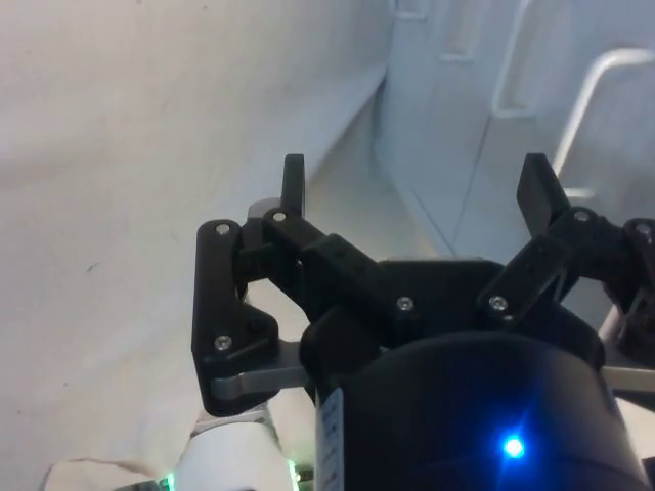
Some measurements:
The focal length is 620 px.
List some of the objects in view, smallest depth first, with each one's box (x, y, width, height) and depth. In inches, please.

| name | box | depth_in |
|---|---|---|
| grey cabinet | [454, 1, 201, 324] | 11.1 |
| grey cabinet | [377, 0, 143, 253] | 16.6 |

